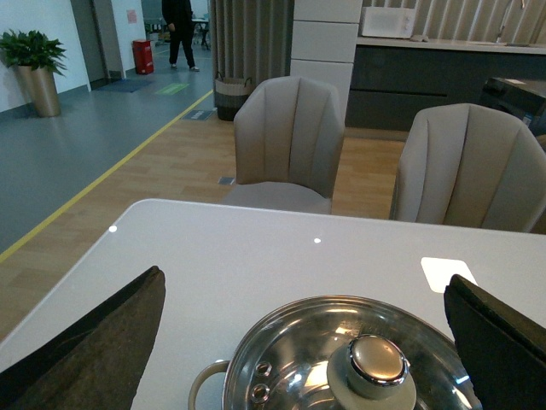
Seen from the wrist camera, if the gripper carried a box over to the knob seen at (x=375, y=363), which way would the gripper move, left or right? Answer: right
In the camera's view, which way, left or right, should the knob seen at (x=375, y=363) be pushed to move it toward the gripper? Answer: left
